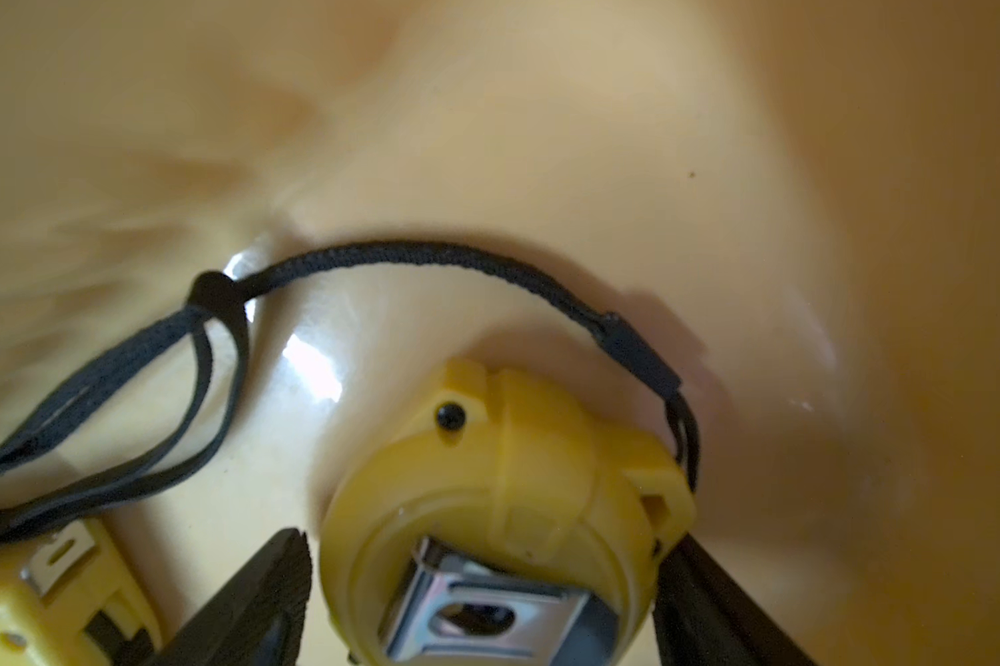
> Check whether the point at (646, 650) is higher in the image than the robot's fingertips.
No.
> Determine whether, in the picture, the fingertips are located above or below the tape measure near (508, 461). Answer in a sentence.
The fingertips appear below the tape measure near (508, 461) in the picture.
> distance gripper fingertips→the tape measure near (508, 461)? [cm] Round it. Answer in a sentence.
The gap is 4 cm.
